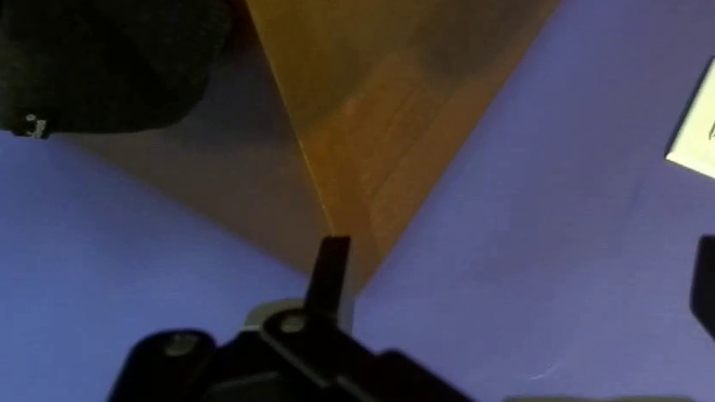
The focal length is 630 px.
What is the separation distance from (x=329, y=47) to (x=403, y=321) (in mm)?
223

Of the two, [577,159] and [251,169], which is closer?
[251,169]

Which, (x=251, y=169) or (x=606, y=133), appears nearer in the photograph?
(x=251, y=169)

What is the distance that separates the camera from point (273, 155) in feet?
1.035

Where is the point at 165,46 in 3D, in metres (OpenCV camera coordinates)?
(-0.066, -0.053, 0.222)

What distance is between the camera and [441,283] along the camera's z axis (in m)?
0.447

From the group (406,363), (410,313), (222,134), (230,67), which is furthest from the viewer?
(410,313)

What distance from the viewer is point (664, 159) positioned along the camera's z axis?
0.478 m

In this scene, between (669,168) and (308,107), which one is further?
(669,168)

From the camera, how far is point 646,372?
0.400 m

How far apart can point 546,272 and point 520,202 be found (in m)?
0.059

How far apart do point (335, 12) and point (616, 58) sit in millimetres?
356

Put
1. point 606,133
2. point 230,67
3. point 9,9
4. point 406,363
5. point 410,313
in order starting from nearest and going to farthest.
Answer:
1. point 406,363
2. point 9,9
3. point 230,67
4. point 410,313
5. point 606,133

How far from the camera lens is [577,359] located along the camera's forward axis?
0.409 meters

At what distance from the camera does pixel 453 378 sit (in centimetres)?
41.3

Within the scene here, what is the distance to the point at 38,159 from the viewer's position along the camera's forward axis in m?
0.560

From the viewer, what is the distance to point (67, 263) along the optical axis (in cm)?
50.4

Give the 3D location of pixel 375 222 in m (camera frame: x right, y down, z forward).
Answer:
(0.012, 0.014, 0.410)

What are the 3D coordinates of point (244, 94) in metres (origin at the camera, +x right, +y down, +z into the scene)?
(-0.048, -0.046, 0.277)

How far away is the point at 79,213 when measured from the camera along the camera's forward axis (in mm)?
525

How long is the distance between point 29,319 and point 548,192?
1.291ft

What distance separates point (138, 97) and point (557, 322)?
303mm

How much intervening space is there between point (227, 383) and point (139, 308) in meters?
0.391
